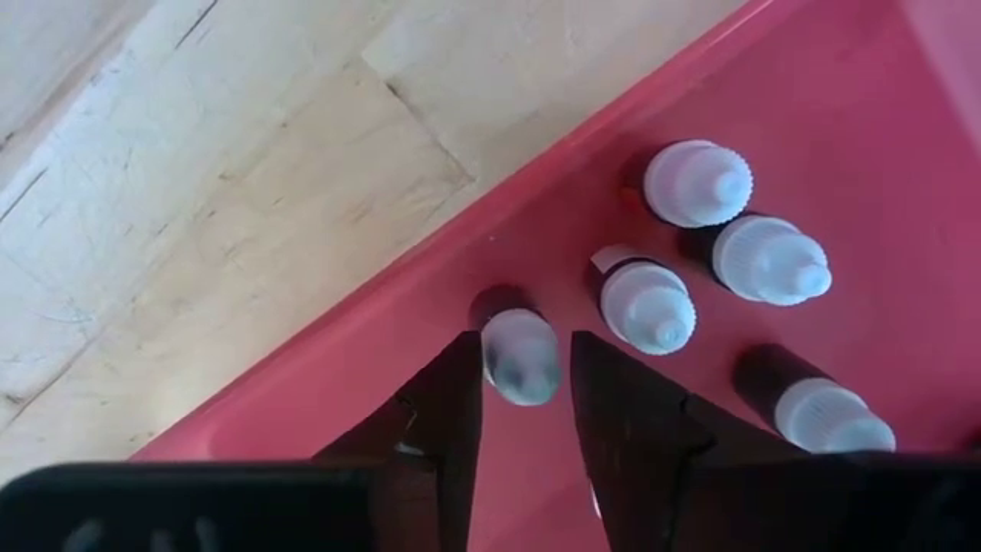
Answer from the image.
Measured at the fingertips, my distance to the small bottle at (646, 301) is 2.7 centimetres.
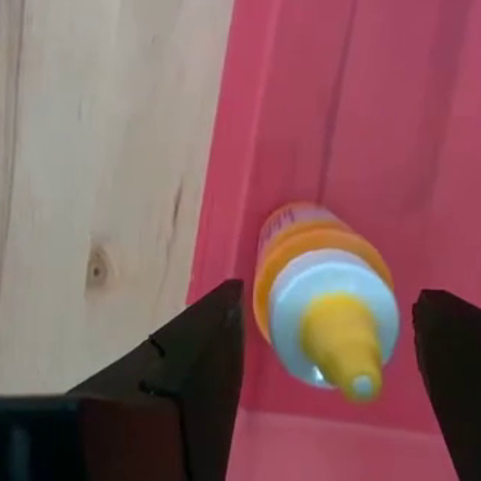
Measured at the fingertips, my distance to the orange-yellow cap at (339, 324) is 2.2 centimetres.
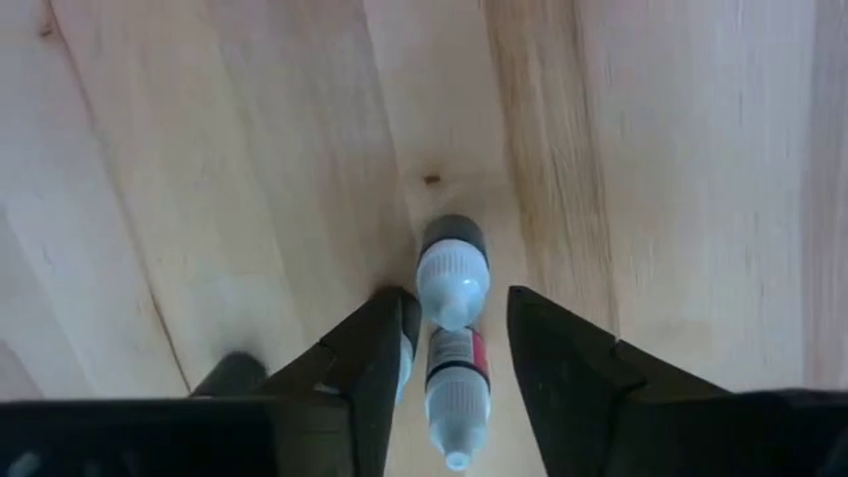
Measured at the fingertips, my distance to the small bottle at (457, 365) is 1.9 centimetres.
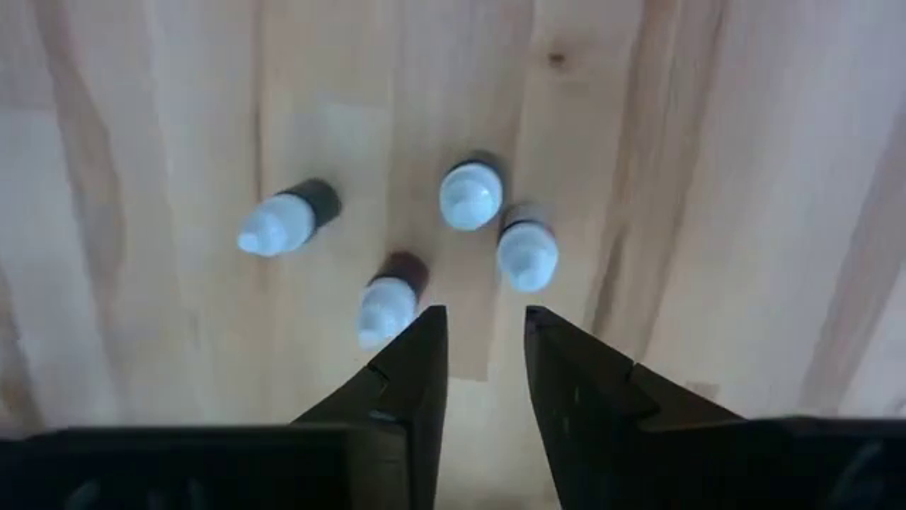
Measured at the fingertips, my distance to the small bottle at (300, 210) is 7.5 centimetres.
